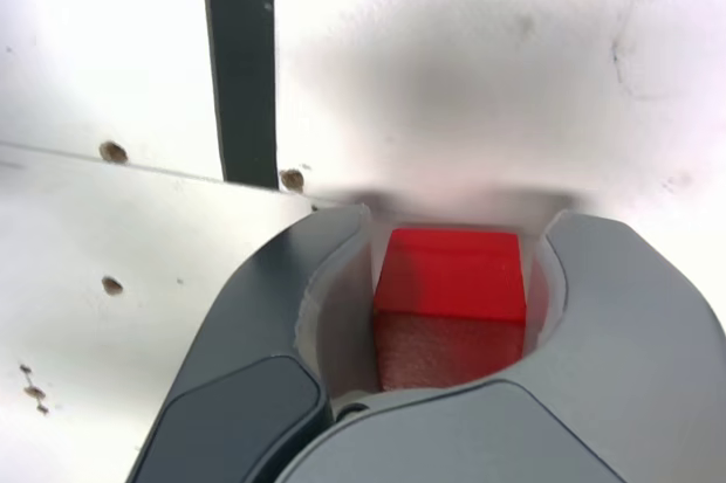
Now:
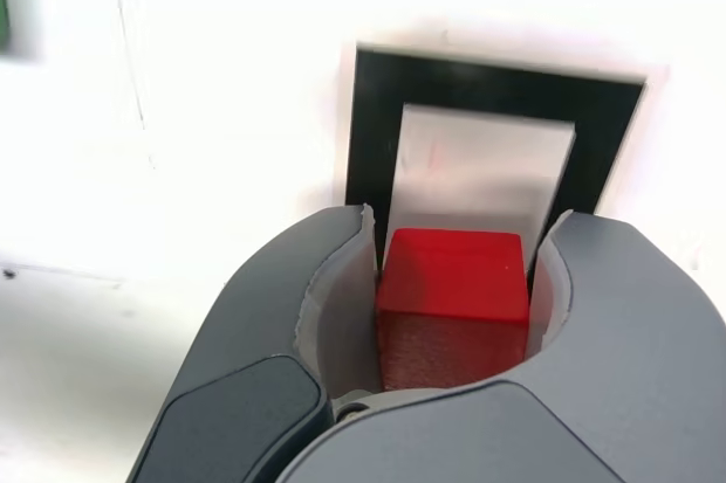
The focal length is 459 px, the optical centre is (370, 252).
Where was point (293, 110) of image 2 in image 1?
out of view
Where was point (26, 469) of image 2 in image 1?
hidden
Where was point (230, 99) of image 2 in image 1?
out of view
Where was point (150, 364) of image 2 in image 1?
hidden
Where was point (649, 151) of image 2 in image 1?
out of view
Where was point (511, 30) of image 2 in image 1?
out of view
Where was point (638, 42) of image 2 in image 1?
out of view
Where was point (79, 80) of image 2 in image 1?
out of view
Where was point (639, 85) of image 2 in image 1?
out of view
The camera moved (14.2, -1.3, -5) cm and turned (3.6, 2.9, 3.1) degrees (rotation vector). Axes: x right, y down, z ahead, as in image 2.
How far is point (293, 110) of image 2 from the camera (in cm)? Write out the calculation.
In image 1: out of view, so can't triangulate
Depth: about 16.4 cm
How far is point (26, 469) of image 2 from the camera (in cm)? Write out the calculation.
In image 1: hidden, so can't triangulate
Depth: about 29.8 cm
